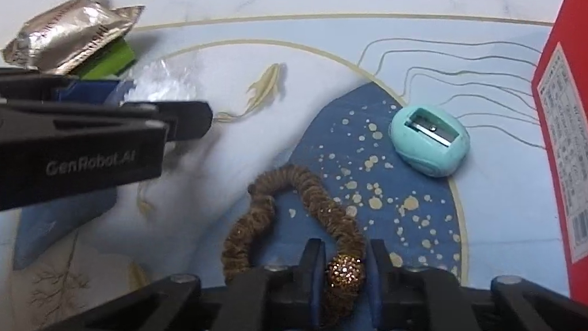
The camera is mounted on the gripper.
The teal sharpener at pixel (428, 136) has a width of 3.8 cm.
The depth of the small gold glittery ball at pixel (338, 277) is 13.9 cm.
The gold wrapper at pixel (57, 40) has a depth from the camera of 21.7 cm.
